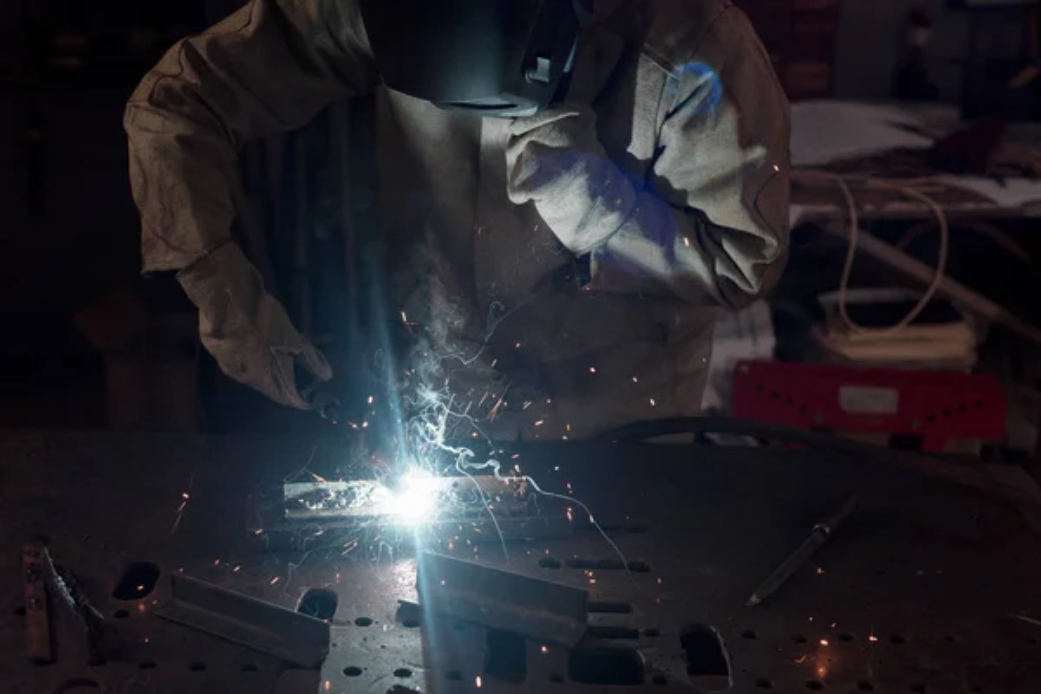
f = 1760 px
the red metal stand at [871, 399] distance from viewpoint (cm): 329
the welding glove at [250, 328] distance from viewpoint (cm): 227
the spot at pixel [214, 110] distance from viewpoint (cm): 233
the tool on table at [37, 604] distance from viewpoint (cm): 192
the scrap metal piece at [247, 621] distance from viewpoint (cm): 193
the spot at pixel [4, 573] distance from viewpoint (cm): 199
